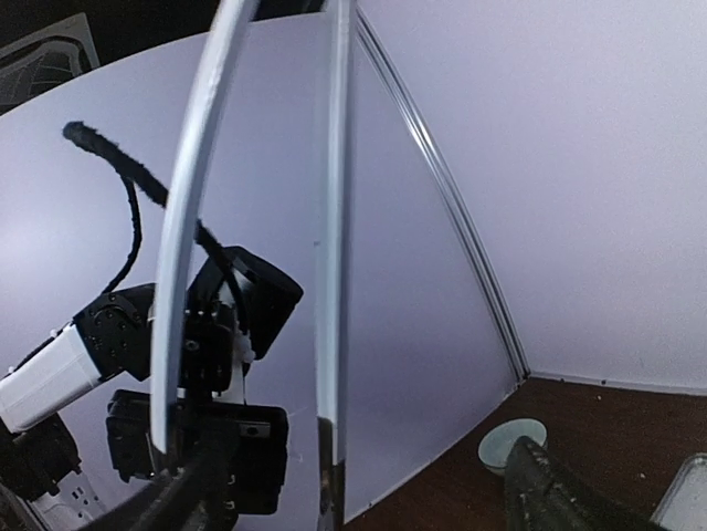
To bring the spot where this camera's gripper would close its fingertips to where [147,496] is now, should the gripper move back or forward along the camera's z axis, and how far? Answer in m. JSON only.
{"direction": "back", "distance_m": 0.029}

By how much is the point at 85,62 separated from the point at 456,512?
101.70 inches

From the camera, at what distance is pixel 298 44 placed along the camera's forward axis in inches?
26.49

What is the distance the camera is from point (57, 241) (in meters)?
0.473

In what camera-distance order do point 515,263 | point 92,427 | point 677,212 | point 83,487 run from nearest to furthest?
point 83,487
point 677,212
point 92,427
point 515,263

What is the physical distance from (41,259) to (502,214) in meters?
0.831

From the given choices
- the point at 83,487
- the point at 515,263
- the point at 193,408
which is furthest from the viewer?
the point at 515,263

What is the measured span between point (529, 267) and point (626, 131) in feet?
1.086

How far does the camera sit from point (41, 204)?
46.4cm

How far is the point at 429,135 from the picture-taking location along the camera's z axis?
762 mm

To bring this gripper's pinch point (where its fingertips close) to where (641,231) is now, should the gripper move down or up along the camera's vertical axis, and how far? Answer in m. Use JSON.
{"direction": "up", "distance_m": 0.101}

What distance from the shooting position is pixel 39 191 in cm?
46.3

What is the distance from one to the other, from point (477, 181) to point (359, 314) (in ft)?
1.136

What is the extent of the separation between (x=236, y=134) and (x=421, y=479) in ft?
2.266

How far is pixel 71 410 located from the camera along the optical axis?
0.456 meters

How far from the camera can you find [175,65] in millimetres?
573

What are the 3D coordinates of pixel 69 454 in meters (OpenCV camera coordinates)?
(-0.330, 0.216, 0.298)

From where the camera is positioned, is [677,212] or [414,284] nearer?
[677,212]

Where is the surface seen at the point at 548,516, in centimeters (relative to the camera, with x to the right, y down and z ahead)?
(4.7, 6.2, 7.0)

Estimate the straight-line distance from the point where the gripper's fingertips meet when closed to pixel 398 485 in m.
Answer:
0.654

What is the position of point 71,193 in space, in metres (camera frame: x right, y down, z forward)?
(-0.478, -0.116, 0.488)

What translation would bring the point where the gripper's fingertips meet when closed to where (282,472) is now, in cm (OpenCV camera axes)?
(-4.6, 6.7, 9.9)

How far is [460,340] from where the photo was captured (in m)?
0.743

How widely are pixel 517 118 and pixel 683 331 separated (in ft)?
1.448

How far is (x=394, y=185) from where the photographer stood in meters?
0.726

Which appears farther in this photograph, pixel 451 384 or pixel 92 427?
pixel 451 384

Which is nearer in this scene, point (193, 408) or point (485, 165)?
point (193, 408)
